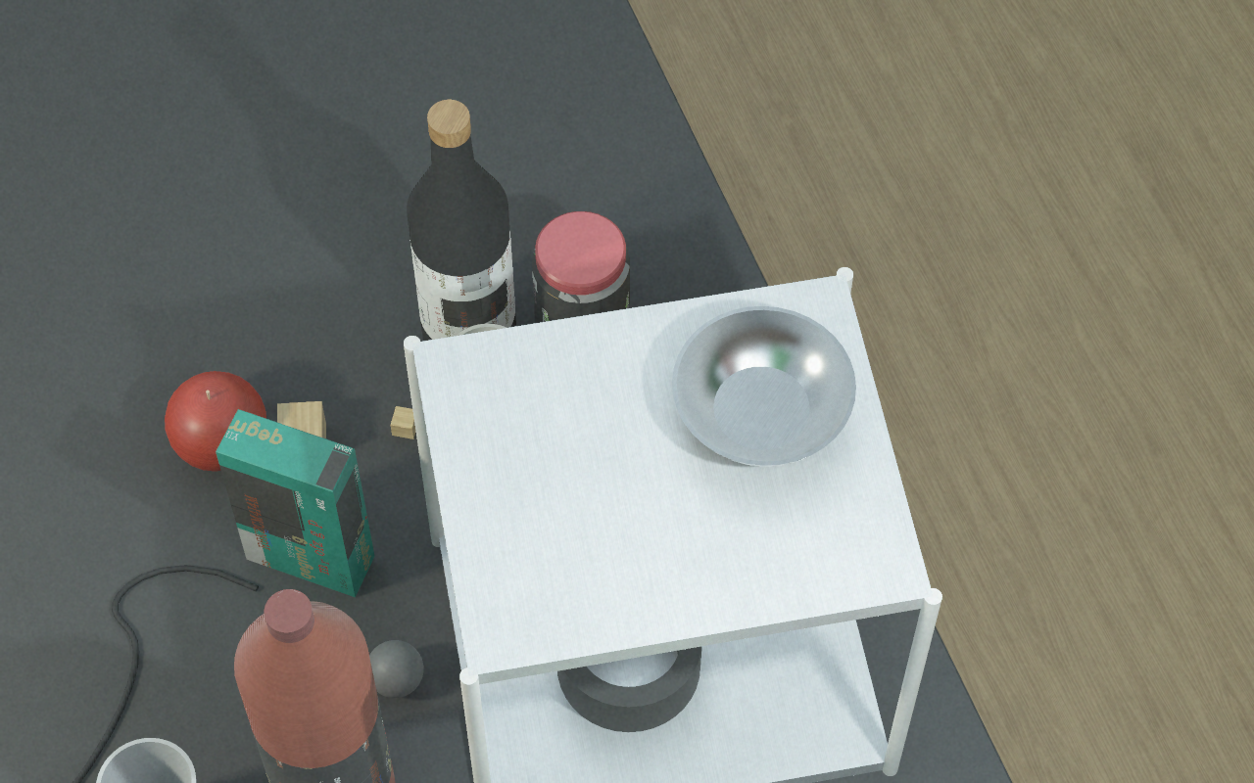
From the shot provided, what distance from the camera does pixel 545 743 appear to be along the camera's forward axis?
6.148 ft

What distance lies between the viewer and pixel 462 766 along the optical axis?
6.172ft

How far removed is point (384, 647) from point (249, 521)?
138 mm

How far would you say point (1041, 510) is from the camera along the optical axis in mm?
2690

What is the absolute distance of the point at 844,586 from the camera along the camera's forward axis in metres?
1.63

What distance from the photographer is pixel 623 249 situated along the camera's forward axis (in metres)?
1.98

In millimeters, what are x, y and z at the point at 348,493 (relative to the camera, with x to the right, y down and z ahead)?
(-201, 74, 1837)

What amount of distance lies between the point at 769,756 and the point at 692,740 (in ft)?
0.19

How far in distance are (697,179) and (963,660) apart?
2.317ft

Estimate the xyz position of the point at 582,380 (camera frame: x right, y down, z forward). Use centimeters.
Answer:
(-3.0, -0.8, 170.1)

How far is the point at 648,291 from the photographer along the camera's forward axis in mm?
2088

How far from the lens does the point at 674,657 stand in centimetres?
190.8

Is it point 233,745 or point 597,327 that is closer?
point 597,327

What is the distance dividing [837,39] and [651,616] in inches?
59.37

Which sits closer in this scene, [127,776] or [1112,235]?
[127,776]

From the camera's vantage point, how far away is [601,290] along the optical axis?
77.83 inches

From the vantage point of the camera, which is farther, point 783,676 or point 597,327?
point 783,676

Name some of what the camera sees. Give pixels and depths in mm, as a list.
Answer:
- box (297, 502): 1836 mm
